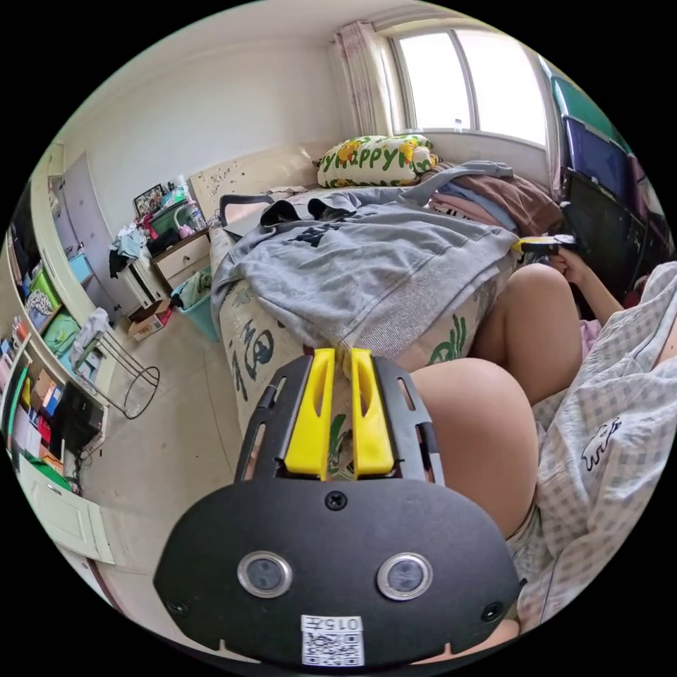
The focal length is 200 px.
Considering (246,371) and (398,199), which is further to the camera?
(398,199)

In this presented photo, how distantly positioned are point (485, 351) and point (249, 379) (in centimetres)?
47.9

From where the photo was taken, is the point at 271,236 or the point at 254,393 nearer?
the point at 254,393

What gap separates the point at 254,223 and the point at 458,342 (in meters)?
1.029

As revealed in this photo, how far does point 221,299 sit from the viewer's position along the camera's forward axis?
0.382 metres

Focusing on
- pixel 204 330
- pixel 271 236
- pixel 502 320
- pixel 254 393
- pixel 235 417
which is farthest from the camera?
pixel 204 330

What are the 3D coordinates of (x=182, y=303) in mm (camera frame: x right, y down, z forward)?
(-862, -226, 861)

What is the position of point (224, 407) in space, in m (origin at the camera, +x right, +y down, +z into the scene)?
(-0.501, 0.271, 0.746)

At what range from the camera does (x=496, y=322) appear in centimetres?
34.9

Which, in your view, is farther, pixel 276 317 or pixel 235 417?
pixel 235 417

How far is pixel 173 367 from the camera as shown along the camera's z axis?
38.17 inches

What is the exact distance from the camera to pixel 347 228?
414mm

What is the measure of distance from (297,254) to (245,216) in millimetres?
1386

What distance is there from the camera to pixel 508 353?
0.319 meters

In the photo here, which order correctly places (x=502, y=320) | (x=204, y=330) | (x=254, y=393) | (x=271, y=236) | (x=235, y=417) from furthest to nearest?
(x=204, y=330), (x=235, y=417), (x=271, y=236), (x=502, y=320), (x=254, y=393)

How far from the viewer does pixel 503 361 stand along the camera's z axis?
345mm

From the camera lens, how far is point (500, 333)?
339 mm

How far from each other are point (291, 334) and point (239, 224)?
1227 mm

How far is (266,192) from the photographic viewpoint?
4.596 ft

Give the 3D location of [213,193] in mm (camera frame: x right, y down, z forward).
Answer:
(-1300, -1546, 1407)

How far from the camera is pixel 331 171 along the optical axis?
1424 mm

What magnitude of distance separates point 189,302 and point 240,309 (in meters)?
0.854

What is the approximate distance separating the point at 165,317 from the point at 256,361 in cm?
185.7
